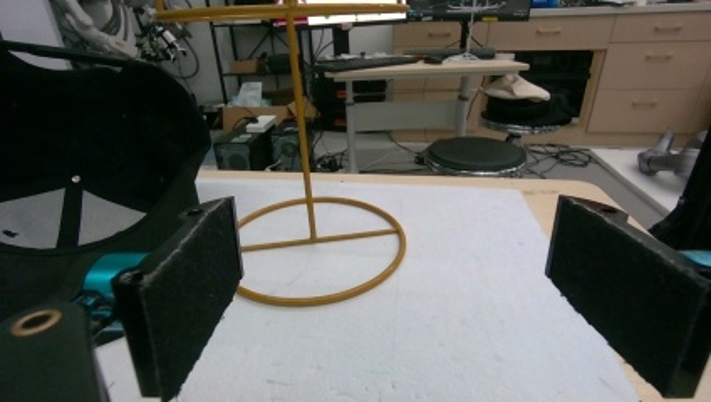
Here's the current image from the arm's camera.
Query: Am I right that the surface at (x=493, y=57) is closer to the camera than the surface at (x=332, y=265), or not? Answer yes or no.
Result: No.
Query: am i right that the cap at (x=83, y=143) is further from camera than the surface at (x=456, y=79)
Answer yes or no.
Result: No.
Query: what depth is the stand at (x=314, y=238) at
Use feet.
Result: Around 1.0 ft.
Query: What is the direct line distance between the cap at (x=83, y=143) and the stand at (x=314, y=238) in feet?
Result: Around 0.8 ft.
Query: the depth at the surface at (x=643, y=154) in feet?
Result: Around 6.3 ft.
Query: How far does the surface at (x=292, y=223) lie from the point of view of this shot in feet?
Result: Around 1.1 ft.
